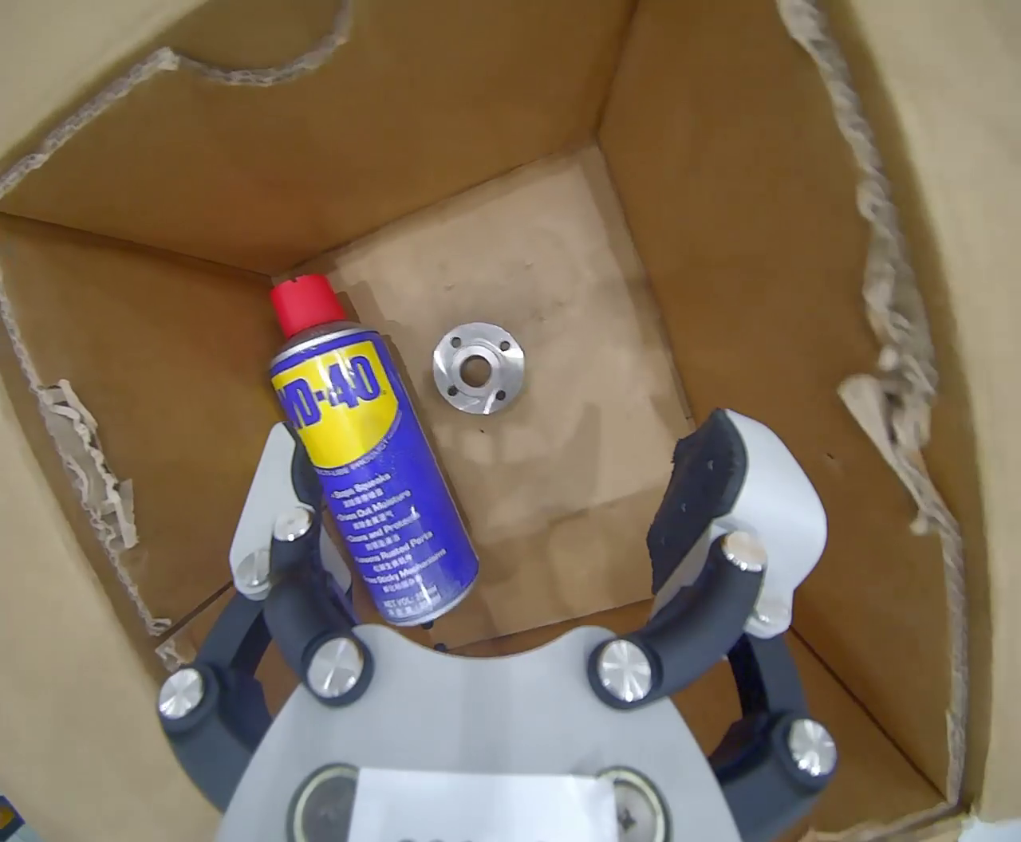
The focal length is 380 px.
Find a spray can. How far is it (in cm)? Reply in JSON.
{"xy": [371, 462], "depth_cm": 19.3}
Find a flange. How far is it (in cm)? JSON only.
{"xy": [480, 368], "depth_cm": 24.1}
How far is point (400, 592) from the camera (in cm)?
20.1
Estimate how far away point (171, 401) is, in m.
0.148
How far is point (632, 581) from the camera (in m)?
0.255
